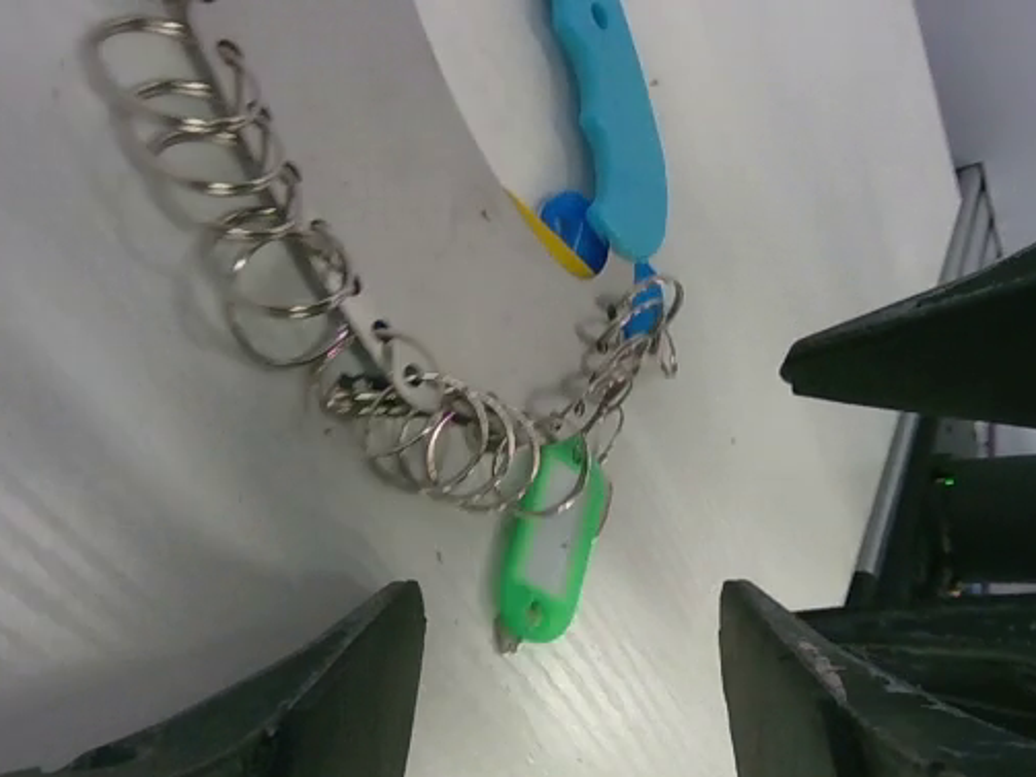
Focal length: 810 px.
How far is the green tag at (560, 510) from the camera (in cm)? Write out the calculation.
Real span ≈ 4.9 cm
Edge pixels: (521, 640), (582, 440)
Span in pixels = √((582 − 521)² + (640 − 440)²) = 209 px
Depth = focal length × real span / span in pixels = 810 × 4.9 / 209 = 19.0 cm
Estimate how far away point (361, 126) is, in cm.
14.7
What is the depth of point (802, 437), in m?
0.299
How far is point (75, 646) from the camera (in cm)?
10.6
